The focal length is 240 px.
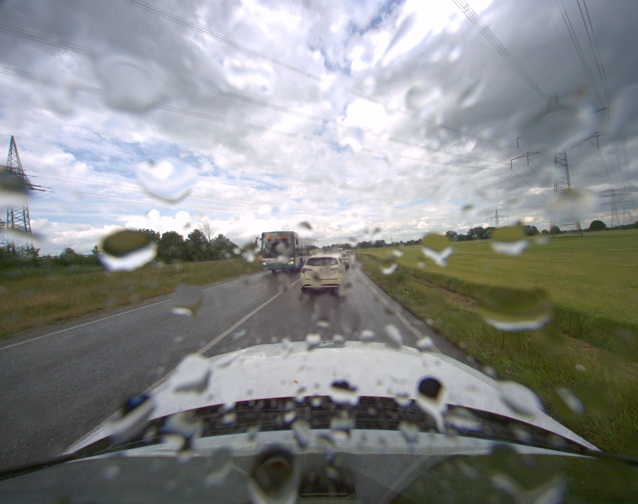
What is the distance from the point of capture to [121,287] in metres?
11.4

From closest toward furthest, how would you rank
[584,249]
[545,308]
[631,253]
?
[545,308] → [631,253] → [584,249]

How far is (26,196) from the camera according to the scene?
1739 inches

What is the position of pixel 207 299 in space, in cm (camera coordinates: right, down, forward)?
(-407, 168, 836)

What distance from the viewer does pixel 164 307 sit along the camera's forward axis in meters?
6.97

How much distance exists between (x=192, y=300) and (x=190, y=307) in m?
1.16

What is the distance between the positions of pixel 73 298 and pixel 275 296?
776cm

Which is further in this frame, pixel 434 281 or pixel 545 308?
pixel 434 281

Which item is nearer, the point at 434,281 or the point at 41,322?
the point at 41,322

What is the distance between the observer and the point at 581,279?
1120 centimetres

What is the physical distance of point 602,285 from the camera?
9.64m

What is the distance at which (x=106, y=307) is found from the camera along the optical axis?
7359 mm

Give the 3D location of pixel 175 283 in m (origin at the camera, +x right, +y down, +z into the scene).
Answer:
(-8.19, 1.82, 13.18)

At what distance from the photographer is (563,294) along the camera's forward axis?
8243 mm

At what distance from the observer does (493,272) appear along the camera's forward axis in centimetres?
1542

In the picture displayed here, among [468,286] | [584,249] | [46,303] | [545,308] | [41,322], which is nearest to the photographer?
[41,322]

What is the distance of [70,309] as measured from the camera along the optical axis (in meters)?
7.37

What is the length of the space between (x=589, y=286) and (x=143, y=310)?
16234 mm

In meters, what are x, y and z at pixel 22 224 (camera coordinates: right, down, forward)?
(-53.56, -4.64, 42.40)

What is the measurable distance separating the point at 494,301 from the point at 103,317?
1271 cm

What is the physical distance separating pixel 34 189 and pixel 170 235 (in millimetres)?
32607

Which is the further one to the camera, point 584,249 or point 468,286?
point 584,249

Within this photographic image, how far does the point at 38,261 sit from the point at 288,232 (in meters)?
49.5
